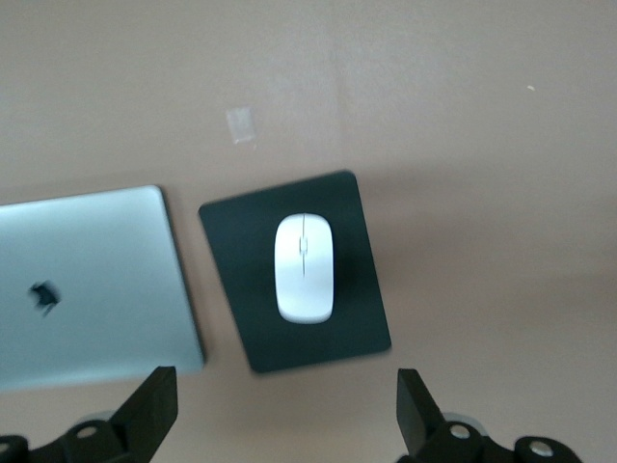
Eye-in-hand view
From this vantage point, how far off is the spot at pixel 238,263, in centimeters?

39.1 centimetres

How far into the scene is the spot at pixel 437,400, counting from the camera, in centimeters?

42.8 centimetres

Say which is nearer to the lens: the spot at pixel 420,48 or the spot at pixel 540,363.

The spot at pixel 420,48

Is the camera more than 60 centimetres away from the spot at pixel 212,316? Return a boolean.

False

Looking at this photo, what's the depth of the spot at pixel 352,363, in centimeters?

41.9 centimetres

